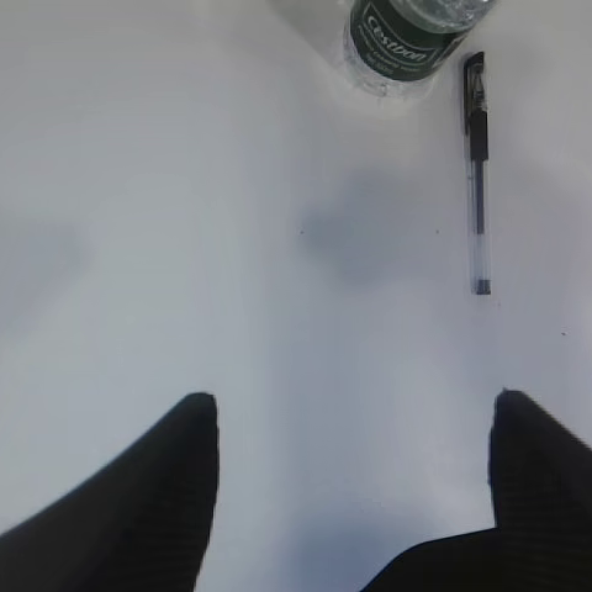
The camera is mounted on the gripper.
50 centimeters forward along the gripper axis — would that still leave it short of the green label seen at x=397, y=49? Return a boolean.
false
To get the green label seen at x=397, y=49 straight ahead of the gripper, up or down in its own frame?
up
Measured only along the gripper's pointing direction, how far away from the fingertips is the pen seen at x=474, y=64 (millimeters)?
302 millimeters
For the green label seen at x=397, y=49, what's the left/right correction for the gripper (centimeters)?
2.4 centimeters right
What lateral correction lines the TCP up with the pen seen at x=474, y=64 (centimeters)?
7.7 centimeters right
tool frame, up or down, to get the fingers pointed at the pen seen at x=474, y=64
up
